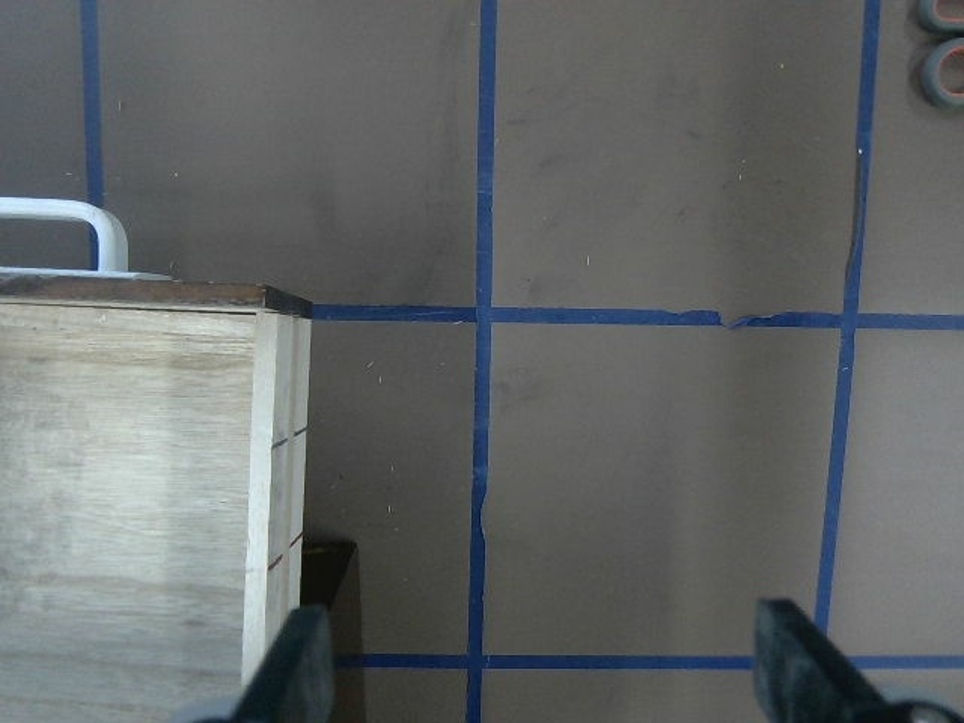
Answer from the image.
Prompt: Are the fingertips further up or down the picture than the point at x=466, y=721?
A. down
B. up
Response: B.

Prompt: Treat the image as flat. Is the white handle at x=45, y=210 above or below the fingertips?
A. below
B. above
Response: B.

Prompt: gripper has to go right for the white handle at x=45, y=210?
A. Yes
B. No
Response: B.

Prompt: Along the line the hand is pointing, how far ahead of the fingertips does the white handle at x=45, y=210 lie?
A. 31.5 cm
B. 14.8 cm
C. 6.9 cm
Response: B.

